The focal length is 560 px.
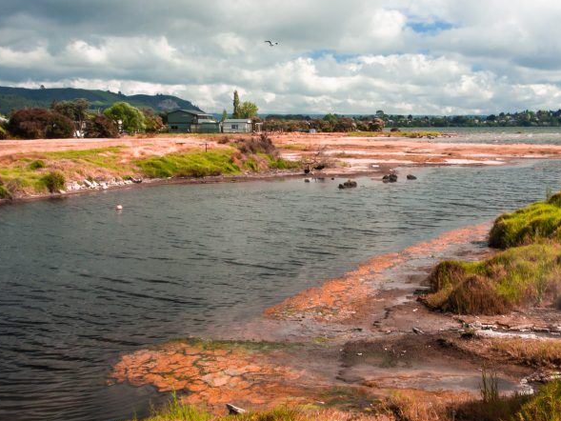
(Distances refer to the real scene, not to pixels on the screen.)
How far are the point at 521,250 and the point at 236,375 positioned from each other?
462 inches

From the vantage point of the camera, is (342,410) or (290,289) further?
(290,289)

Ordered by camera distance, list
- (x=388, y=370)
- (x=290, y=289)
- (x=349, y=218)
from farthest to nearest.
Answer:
(x=349, y=218), (x=290, y=289), (x=388, y=370)

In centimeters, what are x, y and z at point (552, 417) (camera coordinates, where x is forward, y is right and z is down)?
(699, 356, 271)

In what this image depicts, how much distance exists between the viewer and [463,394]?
1019 cm

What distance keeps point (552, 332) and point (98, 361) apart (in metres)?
11.4

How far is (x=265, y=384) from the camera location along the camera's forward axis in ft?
39.8

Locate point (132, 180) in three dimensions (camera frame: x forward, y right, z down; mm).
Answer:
(62488, -15882, -3280)

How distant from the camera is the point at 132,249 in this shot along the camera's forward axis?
29124 mm

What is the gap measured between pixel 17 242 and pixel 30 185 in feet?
71.5

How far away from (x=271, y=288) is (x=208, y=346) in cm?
620

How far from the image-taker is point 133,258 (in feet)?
88.4

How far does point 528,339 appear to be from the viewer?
501 inches

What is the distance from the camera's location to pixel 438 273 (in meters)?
18.7

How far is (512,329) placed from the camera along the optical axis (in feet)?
45.6

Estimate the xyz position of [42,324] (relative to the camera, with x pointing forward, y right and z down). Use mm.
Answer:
(18084, -7294, 3521)

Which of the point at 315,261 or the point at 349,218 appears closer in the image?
the point at 315,261

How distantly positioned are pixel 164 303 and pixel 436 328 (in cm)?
945

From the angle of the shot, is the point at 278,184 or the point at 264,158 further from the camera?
the point at 264,158

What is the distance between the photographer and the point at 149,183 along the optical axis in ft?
206

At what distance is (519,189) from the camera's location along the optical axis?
51.8 m

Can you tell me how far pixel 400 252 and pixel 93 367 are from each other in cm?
1559

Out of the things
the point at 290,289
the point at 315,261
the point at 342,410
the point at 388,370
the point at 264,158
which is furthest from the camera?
the point at 264,158
